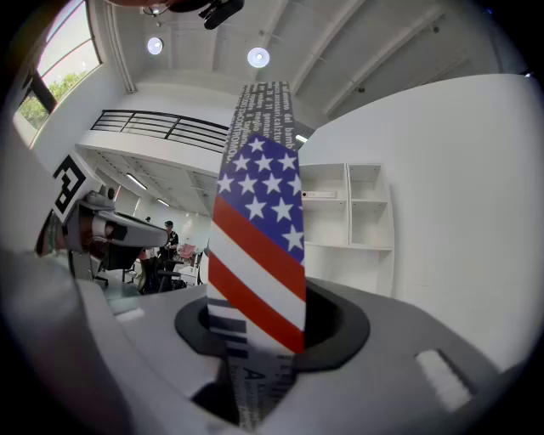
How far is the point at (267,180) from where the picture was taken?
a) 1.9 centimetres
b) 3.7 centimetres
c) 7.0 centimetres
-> c
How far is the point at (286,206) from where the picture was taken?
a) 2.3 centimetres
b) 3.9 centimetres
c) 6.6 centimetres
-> c
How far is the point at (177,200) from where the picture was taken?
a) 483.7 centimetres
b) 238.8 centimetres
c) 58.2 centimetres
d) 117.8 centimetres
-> a
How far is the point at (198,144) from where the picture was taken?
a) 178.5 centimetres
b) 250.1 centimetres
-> b
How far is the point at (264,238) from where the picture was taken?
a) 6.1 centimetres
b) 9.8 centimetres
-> a
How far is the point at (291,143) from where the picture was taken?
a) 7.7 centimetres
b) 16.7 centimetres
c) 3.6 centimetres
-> a
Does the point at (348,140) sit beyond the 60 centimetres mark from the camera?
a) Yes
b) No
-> a
